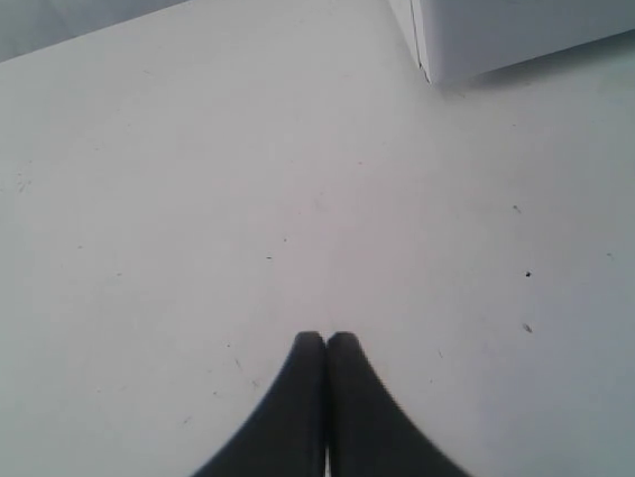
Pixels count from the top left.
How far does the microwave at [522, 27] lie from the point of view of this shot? Roughly 383 mm from the viewpoint.
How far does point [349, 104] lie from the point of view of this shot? Roughly 450 mm from the viewpoint.
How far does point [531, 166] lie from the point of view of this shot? Roughly 352 mm from the viewpoint.
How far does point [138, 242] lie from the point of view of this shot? Roughly 395 mm from the viewpoint.
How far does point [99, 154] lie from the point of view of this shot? Roughly 489 mm from the viewpoint.
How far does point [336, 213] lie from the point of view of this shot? Roughly 367 mm from the viewpoint.
